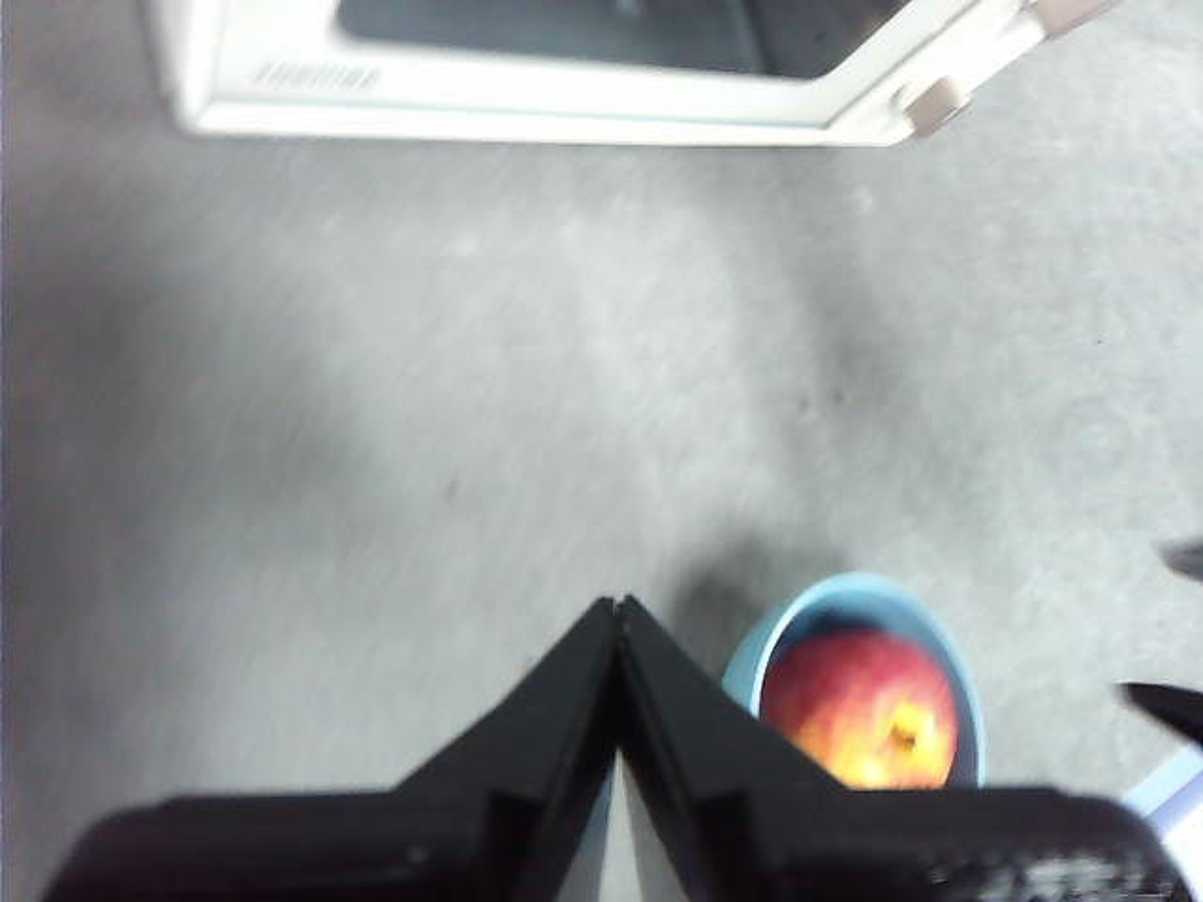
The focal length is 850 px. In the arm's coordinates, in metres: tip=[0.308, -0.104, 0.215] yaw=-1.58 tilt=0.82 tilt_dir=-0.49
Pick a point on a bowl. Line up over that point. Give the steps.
Bowl: at (850, 600)
Where the gripper would land: (355, 722)
Error right in the picture ≈ 0.190 m
Error up in the picture ≈ 0.049 m
Picture right, in the arm's axes = (cos(yaw), sin(yaw)) = (cos(-1.58), sin(-1.58)) = (-0.009, -1.000)
Picture up, in the arm's axes = (-sin(yaw), cos(yaw)) = (1.000, -0.009)
Move = error right * picture right + error up * picture up = 0.190 * (-0.009, -1.000) + 0.049 * (1.000, -0.009) = (0.047, -0.190) m
New position = tip + move = (0.308, -0.104) + (0.047, -0.190) = (0.355, -0.294) m
Distance to move = sqrt(0.047^2 + (-0.190)^2) = 0.196 m
Lined up before moving (within 0.02 m)? 0.196 >= 0.02, so no
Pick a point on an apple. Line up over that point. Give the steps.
Apple: at (861, 699)
Where the gripper would land: (355, 722)
Error right in the picture ≈ 0.174 m
Error up in the picture ≈ 0.008 m
Picture right, in the arm's axes = (cos(yaw), sin(yaw)) = (cos(-1.58), sin(-1.58)) = (-0.009, -1.000)
Picture up, in the arm's axes = (-sin(yaw), cos(yaw)) = (1.000, -0.009)
Move = error right * picture right + error up * picture up = 0.174 * (-0.009, -1.000) + 0.008 * (1.000, -0.009) = (0.006, -0.174) m
New position = tip + move = (0.308, -0.104) + (0.006, -0.174) = (0.314, -0.278) m
Distance to move = sqrt(0.006^2 + (-0.174)^2) = 0.174 m
Lined up before moving (within 0.02 m)? 0.174 >= 0.02, so no
